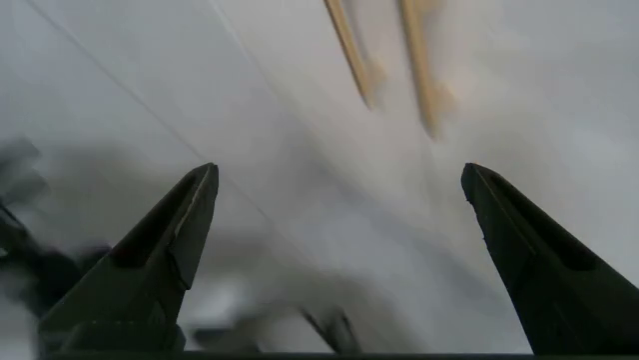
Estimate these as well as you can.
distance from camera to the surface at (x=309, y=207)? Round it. about 40 inches
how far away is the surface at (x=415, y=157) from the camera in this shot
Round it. about 17 inches
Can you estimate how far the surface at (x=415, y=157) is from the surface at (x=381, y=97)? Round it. about 4 inches
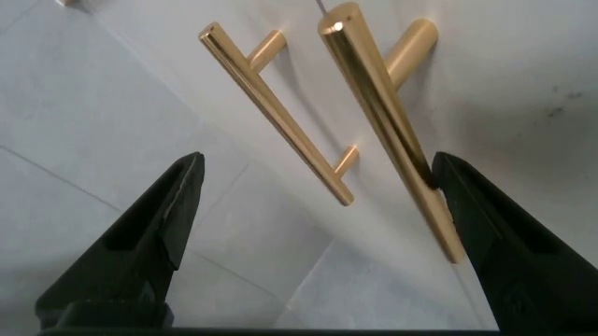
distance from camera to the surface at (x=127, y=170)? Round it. about 20 inches
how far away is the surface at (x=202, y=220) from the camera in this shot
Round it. about 24 inches
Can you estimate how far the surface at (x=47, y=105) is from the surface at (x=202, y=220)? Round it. about 12 inches
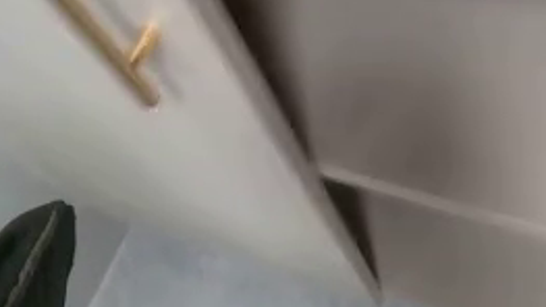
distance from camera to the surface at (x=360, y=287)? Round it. about 27 inches
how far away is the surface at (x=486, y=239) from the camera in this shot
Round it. about 28 inches
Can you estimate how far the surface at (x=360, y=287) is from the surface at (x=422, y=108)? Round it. about 10 inches
